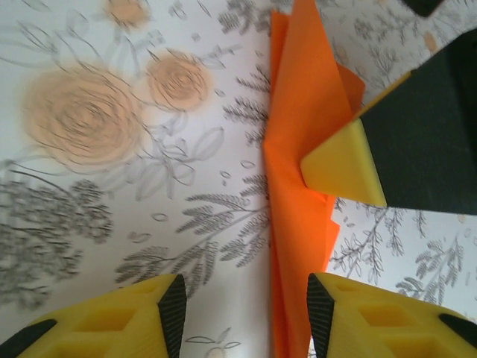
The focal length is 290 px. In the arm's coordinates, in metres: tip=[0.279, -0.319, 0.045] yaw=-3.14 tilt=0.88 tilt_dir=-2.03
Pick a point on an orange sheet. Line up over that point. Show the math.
Orange sheet: pixel (317, 95)
Where the gripper would land: (213, 283)
Offset right in the image ~ 0.041 m
Offset up in the image ~ 0.085 m
Image right, in the arm's axes = (cos(yaw), sin(yaw)) = (cos(-3.14), sin(-3.14)) = (-1.000, -0.002)
Image up, in the arm's axes = (-sin(yaw), cos(yaw)) = (0.002, -1.000)
Move = offset right * image right + offset up * image up = 0.041 * (-1.000, -0.002) + 0.085 * (0.002, -1.000) = (-0.041, -0.085) m
Target = tip + move = (0.279, -0.319) + (-0.041, -0.085) = (0.238, -0.404) m
Distance to move = sqrt((-0.041)**2 + (-0.085)**2) = 0.094 m
Lined up to begin with (within 0.02 m)? 0.094 >= 0.02, so no
